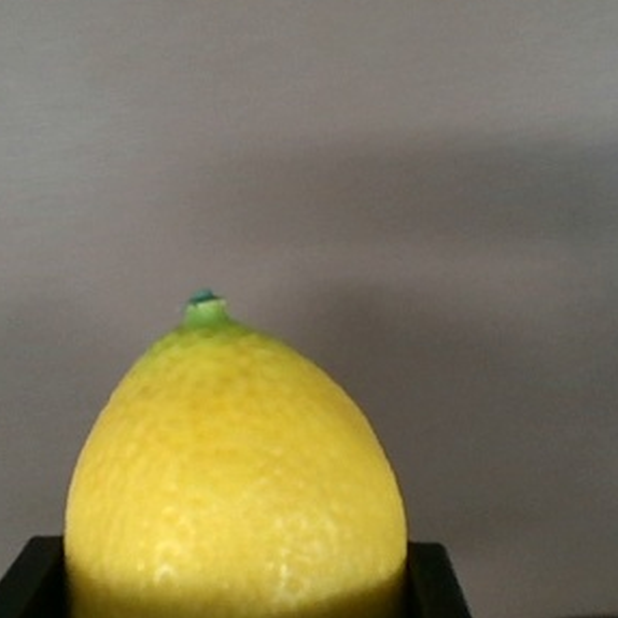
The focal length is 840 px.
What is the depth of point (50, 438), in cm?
25.4
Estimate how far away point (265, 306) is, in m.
0.251
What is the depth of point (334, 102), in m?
0.244
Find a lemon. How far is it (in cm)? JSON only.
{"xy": [235, 556], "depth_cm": 12.0}
